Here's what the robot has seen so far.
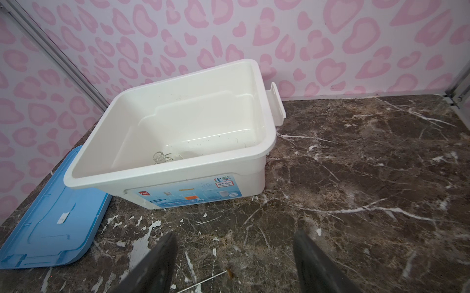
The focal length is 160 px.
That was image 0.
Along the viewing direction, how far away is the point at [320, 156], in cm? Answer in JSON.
{"result_cm": 36.7}
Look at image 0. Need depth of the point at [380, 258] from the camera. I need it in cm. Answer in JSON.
{"result_cm": 24.8}
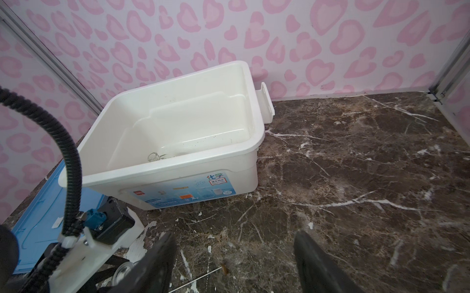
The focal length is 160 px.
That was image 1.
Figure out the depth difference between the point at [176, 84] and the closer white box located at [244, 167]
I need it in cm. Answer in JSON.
{"result_cm": 11.1}
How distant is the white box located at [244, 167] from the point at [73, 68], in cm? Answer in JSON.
{"result_cm": 78.4}
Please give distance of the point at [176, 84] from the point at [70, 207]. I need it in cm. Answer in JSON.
{"result_cm": 29.5}
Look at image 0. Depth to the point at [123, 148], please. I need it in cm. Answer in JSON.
{"result_cm": 35.1}
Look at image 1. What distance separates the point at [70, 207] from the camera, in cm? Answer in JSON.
{"result_cm": 14.5}
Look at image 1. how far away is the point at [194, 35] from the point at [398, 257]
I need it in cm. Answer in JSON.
{"result_cm": 61.1}
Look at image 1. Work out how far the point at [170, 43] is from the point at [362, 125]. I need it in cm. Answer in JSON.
{"result_cm": 56.0}
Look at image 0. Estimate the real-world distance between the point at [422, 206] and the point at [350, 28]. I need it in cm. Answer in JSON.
{"result_cm": 36.4}
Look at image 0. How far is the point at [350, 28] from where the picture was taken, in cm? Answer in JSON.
{"result_cm": 37.5}
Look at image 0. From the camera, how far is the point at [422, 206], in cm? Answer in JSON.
{"result_cm": 27.4}
